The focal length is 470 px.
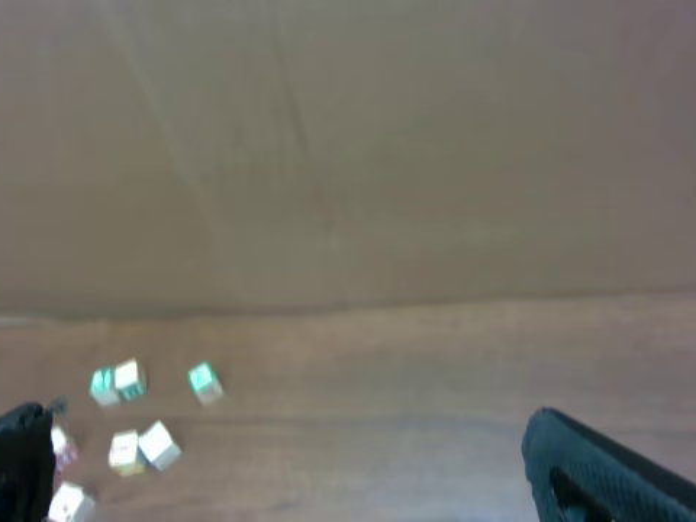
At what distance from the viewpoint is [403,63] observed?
0.409 m

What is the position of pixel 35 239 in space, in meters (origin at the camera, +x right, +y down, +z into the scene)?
(-0.449, -0.030, 0.631)

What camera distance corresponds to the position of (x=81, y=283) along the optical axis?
27.12 inches

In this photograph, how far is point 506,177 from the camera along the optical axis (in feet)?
1.579

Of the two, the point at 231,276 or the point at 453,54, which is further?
the point at 231,276

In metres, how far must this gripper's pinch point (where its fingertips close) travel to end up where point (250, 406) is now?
0.485

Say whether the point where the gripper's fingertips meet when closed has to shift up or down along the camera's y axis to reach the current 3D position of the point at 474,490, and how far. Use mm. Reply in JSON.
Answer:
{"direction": "down", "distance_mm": 175}

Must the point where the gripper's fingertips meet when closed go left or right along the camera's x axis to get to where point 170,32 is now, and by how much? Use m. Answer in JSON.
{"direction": "left", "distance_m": 0.148}

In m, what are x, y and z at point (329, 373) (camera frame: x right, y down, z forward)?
(-0.023, 0.134, 0.563)

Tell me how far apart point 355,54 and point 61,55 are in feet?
0.934

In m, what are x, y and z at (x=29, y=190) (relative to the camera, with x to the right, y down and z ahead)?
(-0.407, -0.090, 0.560)

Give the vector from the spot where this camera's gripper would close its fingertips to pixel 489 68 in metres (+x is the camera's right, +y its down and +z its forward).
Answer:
(0.128, -0.197, 0.314)

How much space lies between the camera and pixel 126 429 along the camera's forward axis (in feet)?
1.814

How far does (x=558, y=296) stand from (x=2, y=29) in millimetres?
659

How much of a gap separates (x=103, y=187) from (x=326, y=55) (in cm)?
32.0

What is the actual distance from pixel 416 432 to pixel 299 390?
0.468 feet

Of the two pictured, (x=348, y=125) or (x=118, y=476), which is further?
(x=118, y=476)

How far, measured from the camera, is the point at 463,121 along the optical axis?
0.442 meters

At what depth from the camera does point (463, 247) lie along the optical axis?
0.548m

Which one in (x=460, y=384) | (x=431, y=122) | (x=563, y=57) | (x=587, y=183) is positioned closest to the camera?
(x=563, y=57)

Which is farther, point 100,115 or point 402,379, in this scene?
point 402,379

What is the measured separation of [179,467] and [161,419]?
0.240 ft

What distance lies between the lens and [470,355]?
0.547 meters

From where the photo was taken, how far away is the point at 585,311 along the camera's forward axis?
0.565 metres

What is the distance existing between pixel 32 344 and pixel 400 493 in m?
0.612

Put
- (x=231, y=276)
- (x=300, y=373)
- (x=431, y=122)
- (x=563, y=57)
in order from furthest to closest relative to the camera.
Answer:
(x=231, y=276) → (x=300, y=373) → (x=431, y=122) → (x=563, y=57)

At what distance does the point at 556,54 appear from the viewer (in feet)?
1.304
